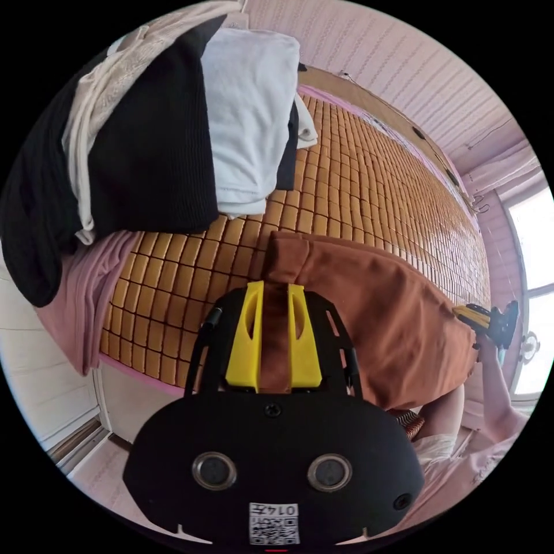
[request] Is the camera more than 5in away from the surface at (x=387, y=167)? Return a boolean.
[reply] True
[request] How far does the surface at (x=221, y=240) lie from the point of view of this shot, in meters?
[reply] 0.199m.
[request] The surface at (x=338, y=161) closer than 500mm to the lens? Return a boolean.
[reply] True
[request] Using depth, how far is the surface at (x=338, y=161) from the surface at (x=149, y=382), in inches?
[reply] 19.9in.
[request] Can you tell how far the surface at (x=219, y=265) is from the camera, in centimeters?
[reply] 19.3cm.
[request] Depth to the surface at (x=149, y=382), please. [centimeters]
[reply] 15.4cm.
